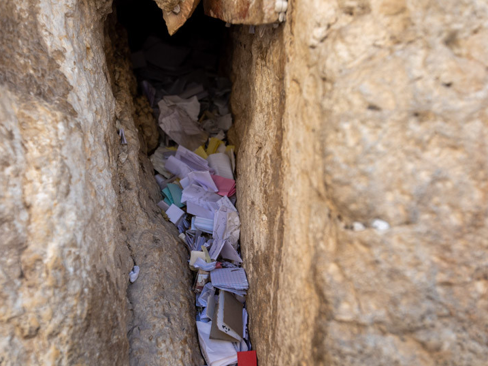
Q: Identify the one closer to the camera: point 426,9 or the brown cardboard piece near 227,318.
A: point 426,9
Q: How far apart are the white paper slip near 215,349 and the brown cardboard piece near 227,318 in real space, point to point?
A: 0.033 m
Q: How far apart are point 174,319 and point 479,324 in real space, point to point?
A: 0.282 m
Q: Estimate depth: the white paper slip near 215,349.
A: 0.481 m
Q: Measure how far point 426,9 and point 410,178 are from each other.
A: 0.108 m
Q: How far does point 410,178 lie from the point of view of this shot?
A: 0.297 m
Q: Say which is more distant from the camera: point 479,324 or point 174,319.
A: point 174,319
